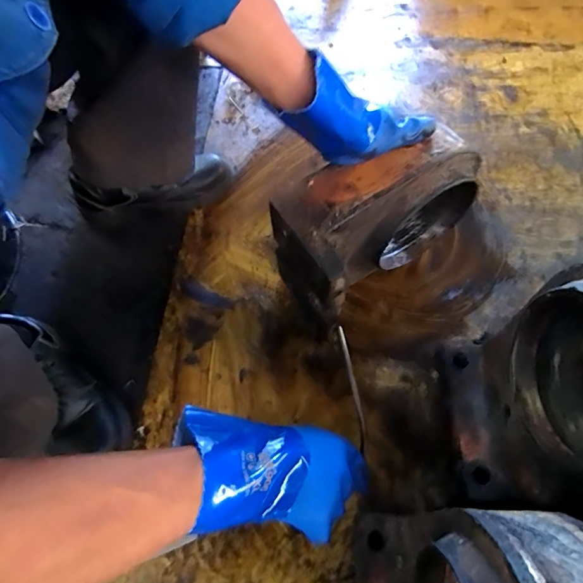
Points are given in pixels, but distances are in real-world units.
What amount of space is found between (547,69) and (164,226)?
3.381 feet

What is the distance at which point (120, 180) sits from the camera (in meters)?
0.624

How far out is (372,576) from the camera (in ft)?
1.478

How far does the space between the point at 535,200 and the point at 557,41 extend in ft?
2.003

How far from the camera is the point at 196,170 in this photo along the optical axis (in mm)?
713

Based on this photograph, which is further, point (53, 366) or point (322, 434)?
point (53, 366)

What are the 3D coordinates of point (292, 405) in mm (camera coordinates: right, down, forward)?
(1, 165, 559)

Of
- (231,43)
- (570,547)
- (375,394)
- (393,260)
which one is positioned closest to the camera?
(570,547)

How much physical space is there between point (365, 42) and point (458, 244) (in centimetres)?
72.4

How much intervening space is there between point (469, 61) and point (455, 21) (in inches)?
8.35

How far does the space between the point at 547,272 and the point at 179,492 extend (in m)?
0.685

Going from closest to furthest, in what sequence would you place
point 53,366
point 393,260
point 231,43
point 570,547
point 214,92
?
1. point 570,547
2. point 231,43
3. point 53,366
4. point 393,260
5. point 214,92

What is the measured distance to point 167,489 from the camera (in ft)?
0.883

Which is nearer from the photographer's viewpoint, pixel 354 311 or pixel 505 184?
pixel 354 311

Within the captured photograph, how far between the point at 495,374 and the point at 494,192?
0.413m

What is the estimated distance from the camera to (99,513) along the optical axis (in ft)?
0.742

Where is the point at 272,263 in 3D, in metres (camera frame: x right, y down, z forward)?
(-0.033, -0.048, 0.679)

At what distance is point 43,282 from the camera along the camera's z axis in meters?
0.665

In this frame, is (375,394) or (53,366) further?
(375,394)

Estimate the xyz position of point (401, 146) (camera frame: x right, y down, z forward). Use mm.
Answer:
(138, -182, 485)

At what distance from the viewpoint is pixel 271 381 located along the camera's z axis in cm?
57.5

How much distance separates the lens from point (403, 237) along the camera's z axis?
2.206 ft

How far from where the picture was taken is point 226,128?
849 millimetres
